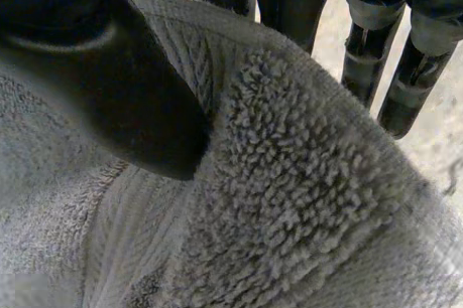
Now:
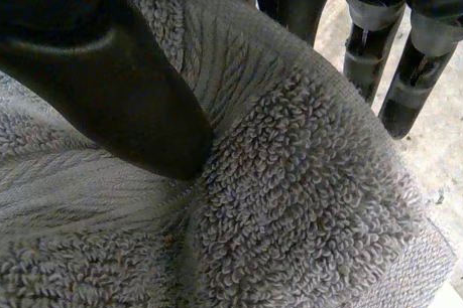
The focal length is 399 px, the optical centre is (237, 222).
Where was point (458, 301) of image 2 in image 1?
out of view
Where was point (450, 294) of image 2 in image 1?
out of view
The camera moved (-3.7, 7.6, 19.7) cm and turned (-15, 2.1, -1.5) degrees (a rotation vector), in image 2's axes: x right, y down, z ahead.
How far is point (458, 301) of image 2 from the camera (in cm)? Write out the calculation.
Same point in image 1: out of view, so can't triangulate
Depth ~ 49.6 cm
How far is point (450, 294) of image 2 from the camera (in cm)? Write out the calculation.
Same point in image 1: out of view, so can't triangulate
Depth ~ 49.2 cm
